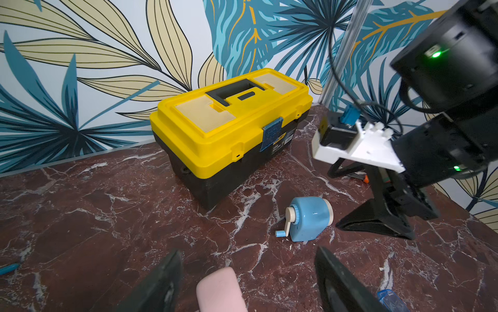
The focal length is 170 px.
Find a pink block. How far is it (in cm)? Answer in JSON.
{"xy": [218, 291], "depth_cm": 22.5}
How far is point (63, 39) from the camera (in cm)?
32.7
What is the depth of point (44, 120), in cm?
38.3
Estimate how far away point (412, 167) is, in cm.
18.7
